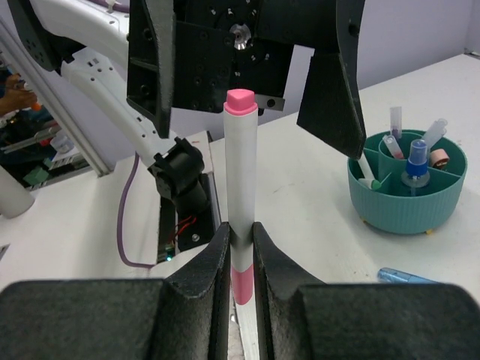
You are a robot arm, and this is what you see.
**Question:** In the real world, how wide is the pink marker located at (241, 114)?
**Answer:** 12 mm

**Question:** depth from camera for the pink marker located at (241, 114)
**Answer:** 110 mm

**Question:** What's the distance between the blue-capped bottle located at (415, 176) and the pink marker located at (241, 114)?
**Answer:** 320 mm

